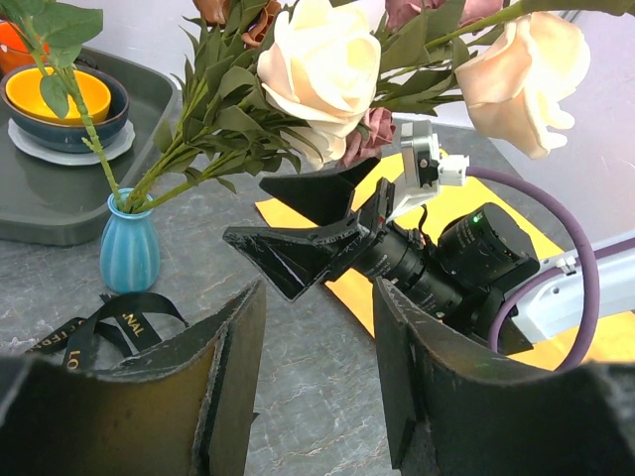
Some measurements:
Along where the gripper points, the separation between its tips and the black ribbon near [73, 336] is 3.2 in.
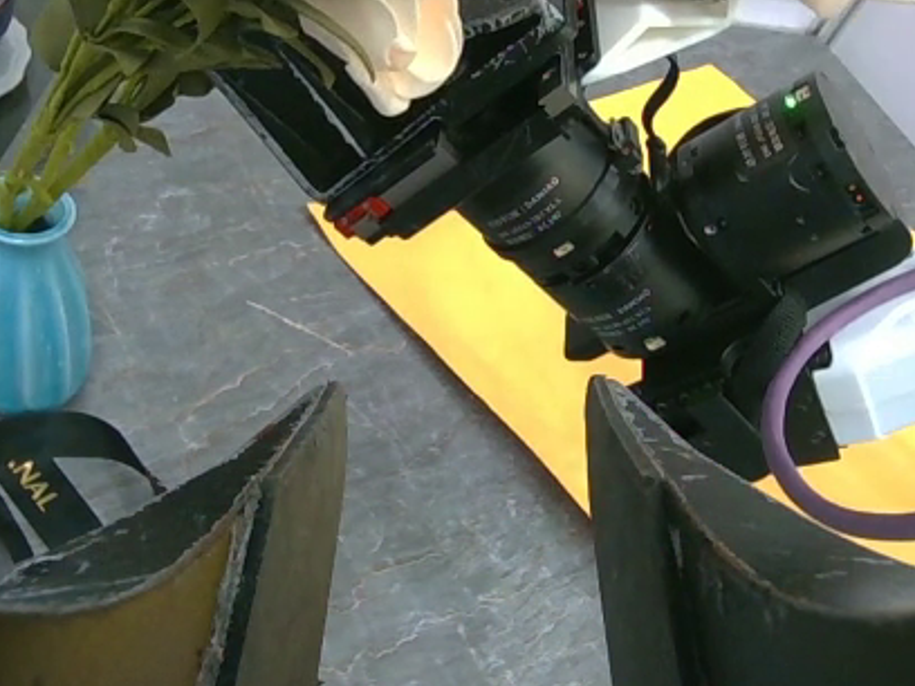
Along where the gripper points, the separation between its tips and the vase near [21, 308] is 5.8 in.
